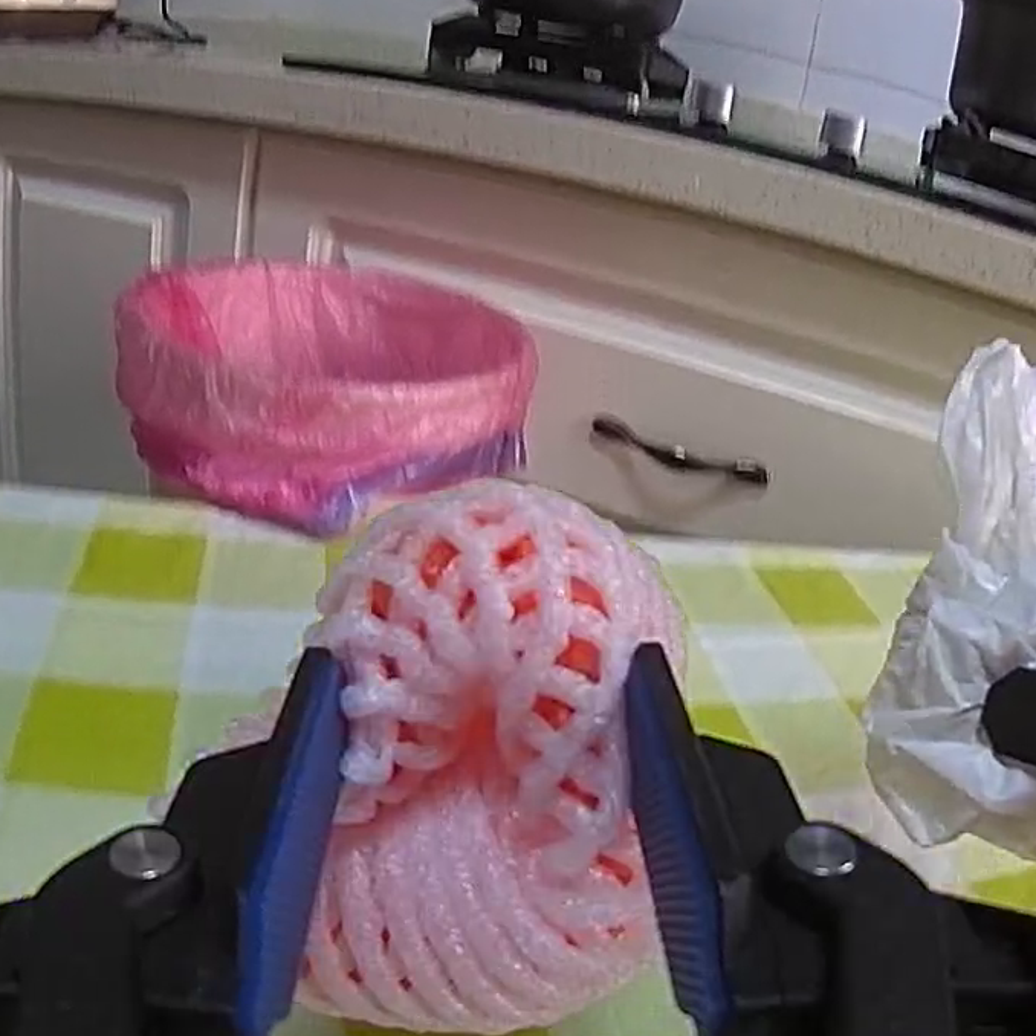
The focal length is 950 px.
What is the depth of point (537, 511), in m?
0.127
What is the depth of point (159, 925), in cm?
7.1
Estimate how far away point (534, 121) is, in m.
0.588
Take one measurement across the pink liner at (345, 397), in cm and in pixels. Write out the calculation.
True size: about 22.8 cm
Opposite edges: (118, 394), (530, 401)
Apparent size = sqrt((530 - 118)^2 + (401 - 394)^2) = 412 px
